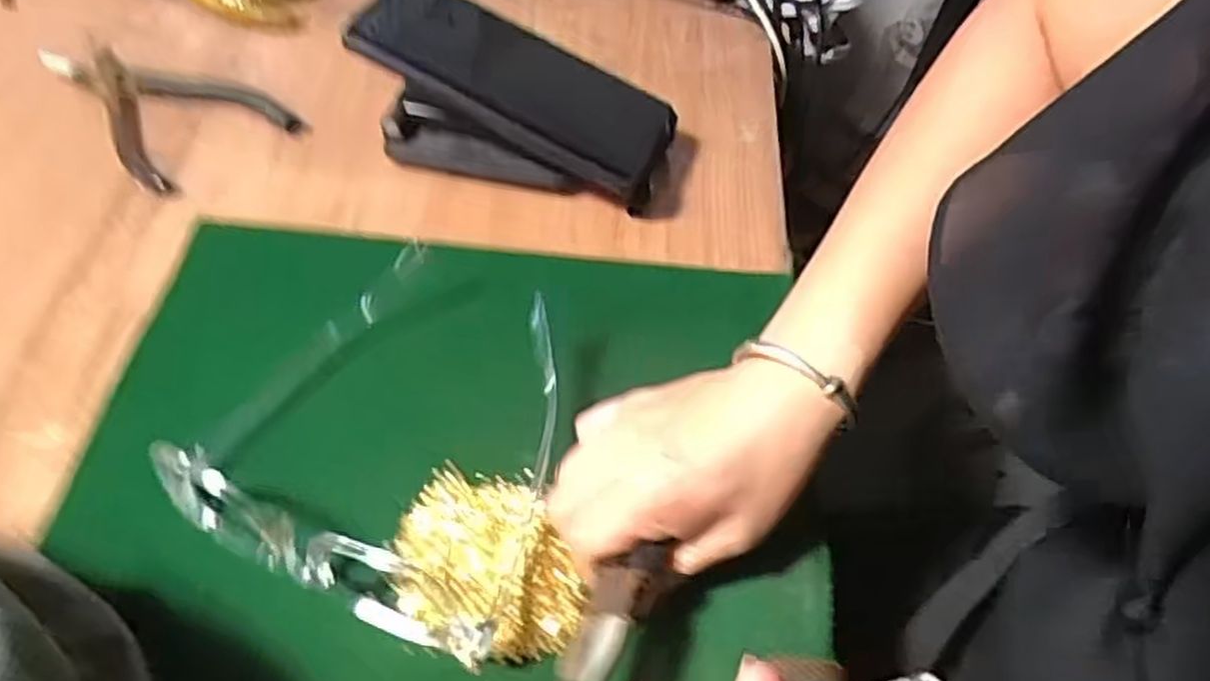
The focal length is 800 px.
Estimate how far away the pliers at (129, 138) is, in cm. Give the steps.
Edges: (39, 60), (304, 130)
Physical span parallel to the image plane: about 15.9 cm
Span in the image = sqrt((304 - 39)^2 + (130 - 60)^2) = 274 px
Depth = focal length * physical span / span in the image = 800 * 15.9 / 274 = 46.4 cm
